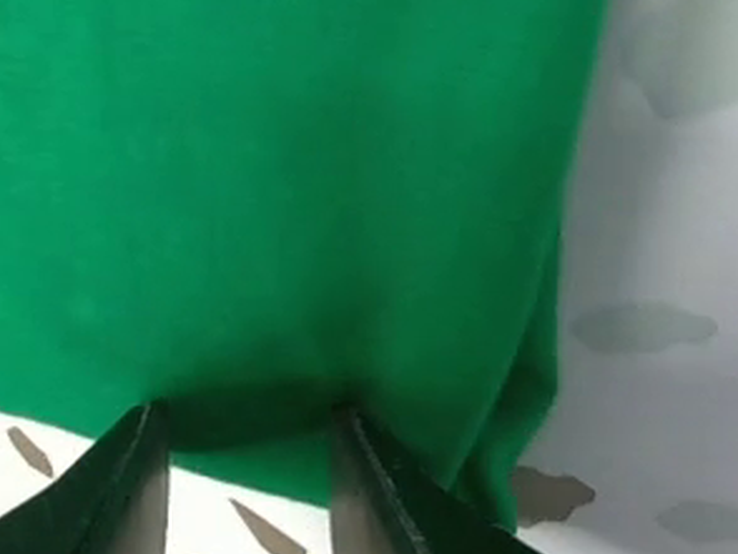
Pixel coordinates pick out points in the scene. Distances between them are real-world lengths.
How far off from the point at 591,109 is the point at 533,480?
5.5cm

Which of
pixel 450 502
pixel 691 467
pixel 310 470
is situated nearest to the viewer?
pixel 450 502

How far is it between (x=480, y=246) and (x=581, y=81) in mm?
22

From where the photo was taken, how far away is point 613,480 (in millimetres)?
135

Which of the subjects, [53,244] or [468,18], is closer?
[468,18]

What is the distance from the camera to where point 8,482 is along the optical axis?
21.4 centimetres

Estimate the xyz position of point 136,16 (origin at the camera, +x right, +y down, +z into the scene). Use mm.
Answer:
(-28, -32, 118)

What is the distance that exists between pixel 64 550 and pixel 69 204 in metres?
0.063

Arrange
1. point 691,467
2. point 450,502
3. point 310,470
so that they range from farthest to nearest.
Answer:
point 310,470, point 691,467, point 450,502

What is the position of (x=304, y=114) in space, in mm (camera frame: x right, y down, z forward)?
(-8, -19, 116)

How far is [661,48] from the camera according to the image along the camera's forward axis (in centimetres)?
10.7

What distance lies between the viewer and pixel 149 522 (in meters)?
0.121

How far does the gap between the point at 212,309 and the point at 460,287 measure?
0.036m

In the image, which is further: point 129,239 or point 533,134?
point 129,239

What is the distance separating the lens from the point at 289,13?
0.363 ft

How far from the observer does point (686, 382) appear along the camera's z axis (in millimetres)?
123

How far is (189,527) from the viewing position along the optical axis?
0.616 ft

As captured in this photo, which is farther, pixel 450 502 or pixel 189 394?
pixel 189 394

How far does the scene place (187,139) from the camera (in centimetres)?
12.4

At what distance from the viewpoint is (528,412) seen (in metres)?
0.131

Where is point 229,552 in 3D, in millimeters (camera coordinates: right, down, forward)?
(-27, 53, 185)

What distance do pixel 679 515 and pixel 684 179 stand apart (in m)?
0.047
